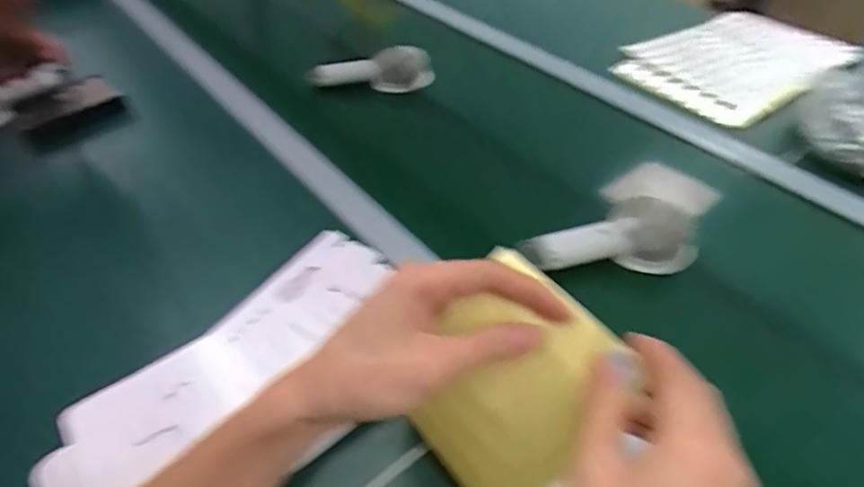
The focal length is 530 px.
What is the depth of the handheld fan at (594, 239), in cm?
57.3
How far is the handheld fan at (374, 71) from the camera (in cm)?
86.8
